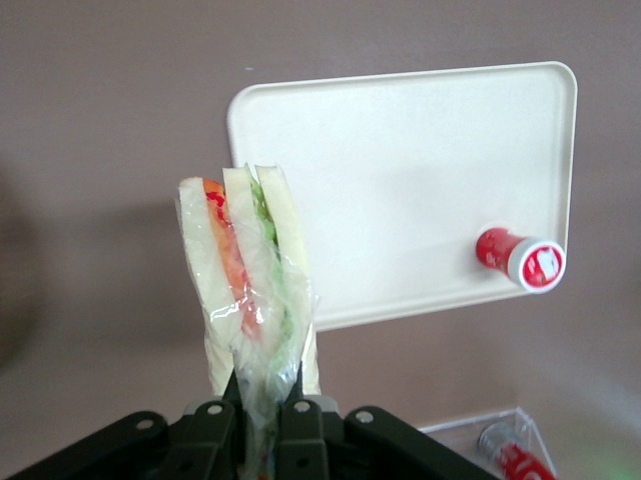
The point at (x=391, y=346) or the point at (x=310, y=337), farther from camera?

The point at (x=391, y=346).

How much depth separates the point at (x=238, y=177) from the point at (x=185, y=131)?

19.8 cm.

Give me the depth of the point at (x=301, y=432).

10.3 cm.

how far away is the point at (x=342, y=53) from the camera in this shot

39.0 cm.

How far does the camera sit from the point at (x=533, y=413)?

54.3 cm.

